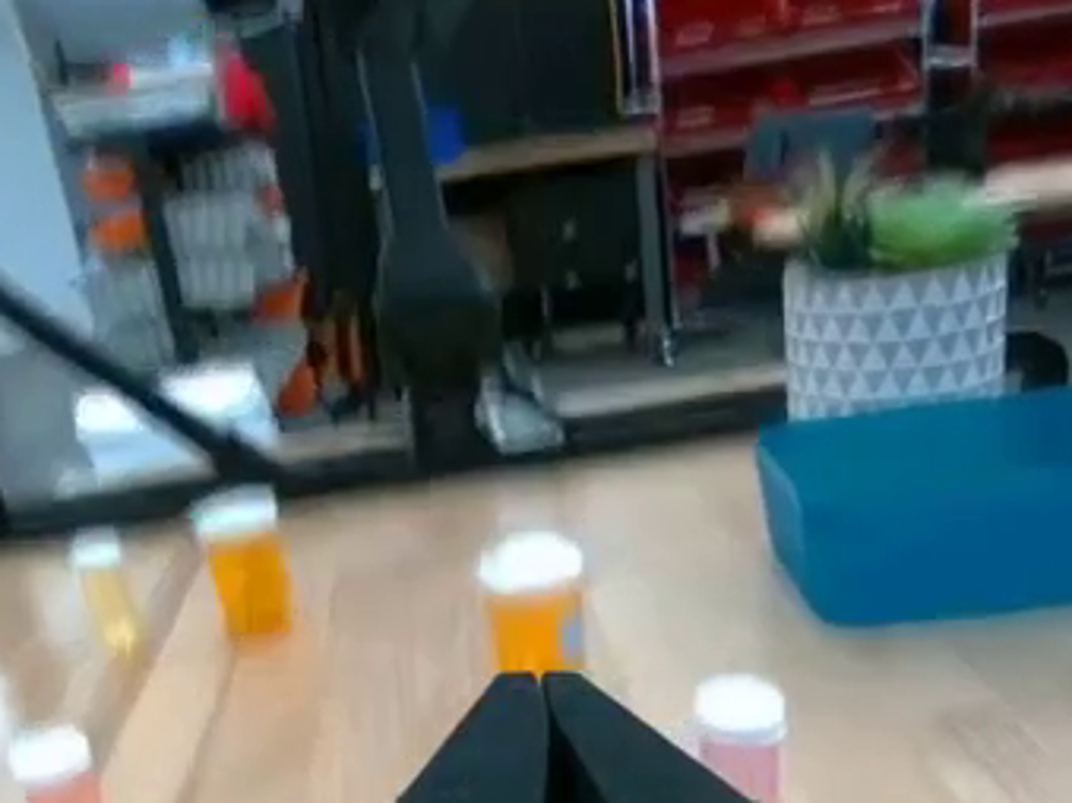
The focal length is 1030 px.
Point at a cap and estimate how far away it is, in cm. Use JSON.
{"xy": [741, 706], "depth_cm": 31.5}
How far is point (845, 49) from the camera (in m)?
3.65
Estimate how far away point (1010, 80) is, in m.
3.60
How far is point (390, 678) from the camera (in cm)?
49.5
